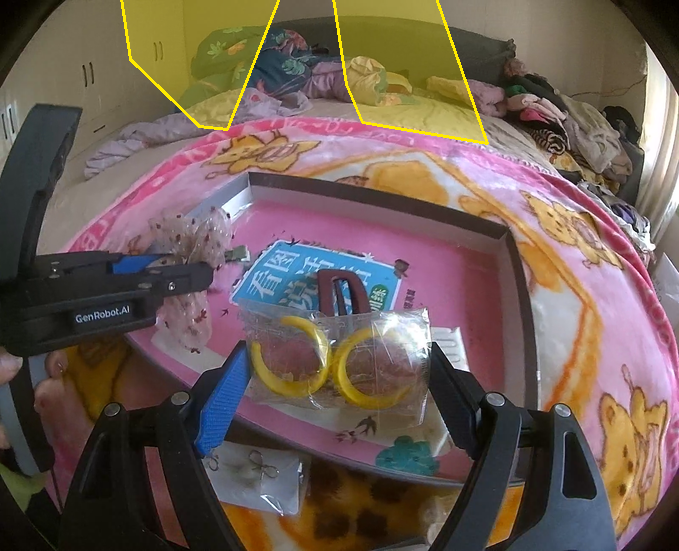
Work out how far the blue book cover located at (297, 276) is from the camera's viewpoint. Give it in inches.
Approximately 8.4 inches.
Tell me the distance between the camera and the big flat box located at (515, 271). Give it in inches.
Approximately 7.3 inches.
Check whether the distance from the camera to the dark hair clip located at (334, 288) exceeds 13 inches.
No.
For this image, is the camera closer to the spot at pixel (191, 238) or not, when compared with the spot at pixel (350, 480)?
No.
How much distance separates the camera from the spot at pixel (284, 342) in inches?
Approximately 4.2 inches.
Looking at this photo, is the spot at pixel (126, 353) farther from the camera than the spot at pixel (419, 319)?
Yes.
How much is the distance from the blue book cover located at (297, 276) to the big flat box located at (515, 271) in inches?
Approximately 7.4 inches.
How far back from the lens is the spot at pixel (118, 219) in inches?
Approximately 11.5 inches.
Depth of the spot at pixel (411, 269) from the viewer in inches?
Approximately 8.8 inches.
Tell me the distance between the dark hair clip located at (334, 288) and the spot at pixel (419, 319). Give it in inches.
Approximately 3.1 inches.
